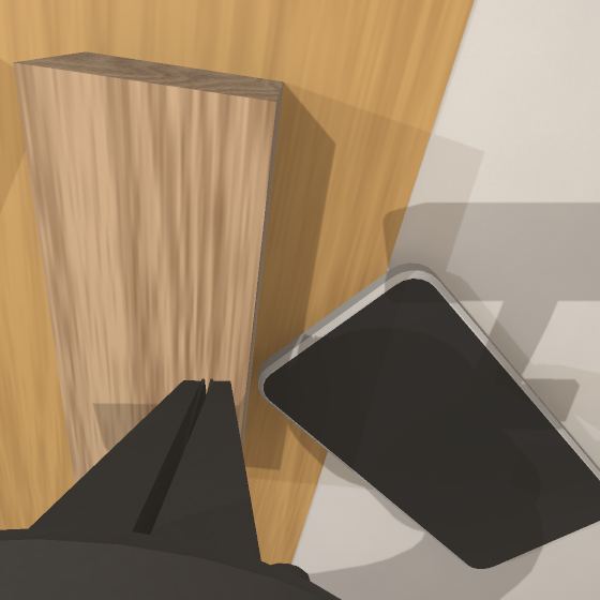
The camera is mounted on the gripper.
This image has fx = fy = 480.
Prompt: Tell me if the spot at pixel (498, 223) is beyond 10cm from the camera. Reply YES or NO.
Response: YES.

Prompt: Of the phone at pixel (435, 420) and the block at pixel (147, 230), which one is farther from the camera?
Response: The phone.

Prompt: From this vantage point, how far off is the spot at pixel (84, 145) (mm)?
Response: 99mm.

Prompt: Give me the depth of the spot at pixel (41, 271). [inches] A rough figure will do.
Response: 6in.

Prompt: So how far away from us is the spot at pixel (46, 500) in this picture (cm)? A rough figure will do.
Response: 21cm.

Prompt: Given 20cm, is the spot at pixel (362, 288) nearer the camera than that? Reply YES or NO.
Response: YES.

